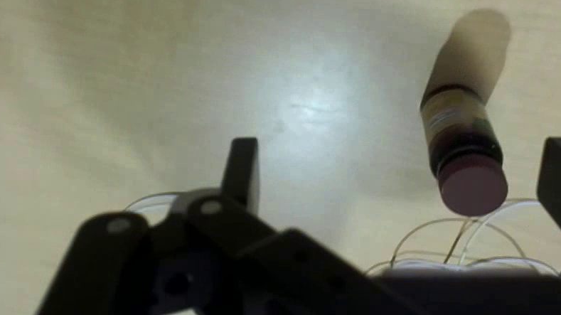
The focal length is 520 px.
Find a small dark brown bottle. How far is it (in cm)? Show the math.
Position in the image: (463, 147)
Endpoints: (429, 161), (496, 139)
Size in the image = sqrt((496 - 429)^2 + (161 - 139)^2) = 71 px
Physical size: about 4.4 cm
Distance = focal length * physical size / size in the image = 520 * 4.4 / 71 = 32.2 cm
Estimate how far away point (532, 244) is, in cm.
46.5
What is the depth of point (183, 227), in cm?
11.2
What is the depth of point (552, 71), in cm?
37.8
